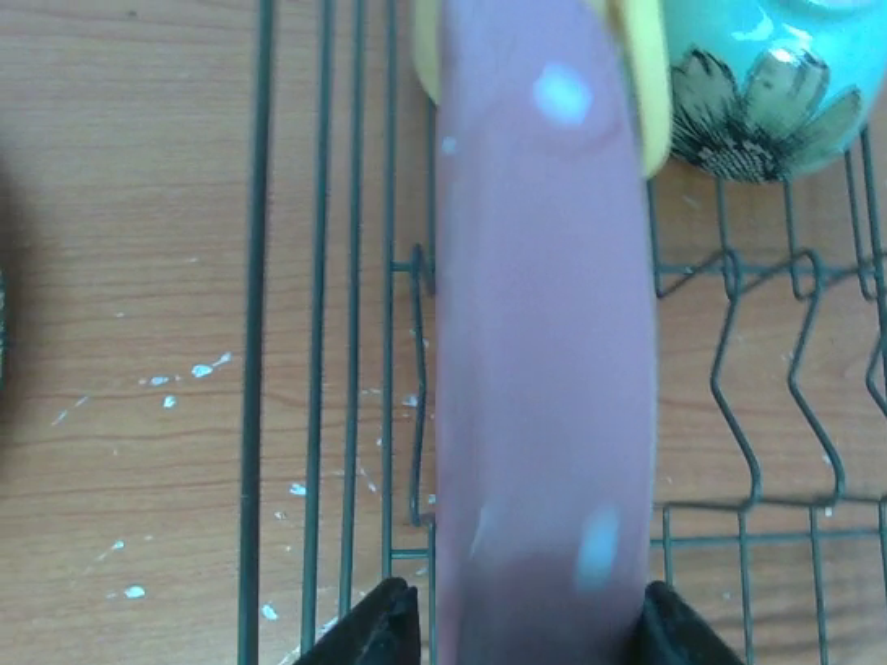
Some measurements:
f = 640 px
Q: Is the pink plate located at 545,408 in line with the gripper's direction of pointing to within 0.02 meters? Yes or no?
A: No
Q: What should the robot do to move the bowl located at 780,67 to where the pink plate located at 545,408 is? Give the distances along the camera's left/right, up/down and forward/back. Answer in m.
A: 0.089 meters to the left; 0.115 meters down; 0.138 meters back
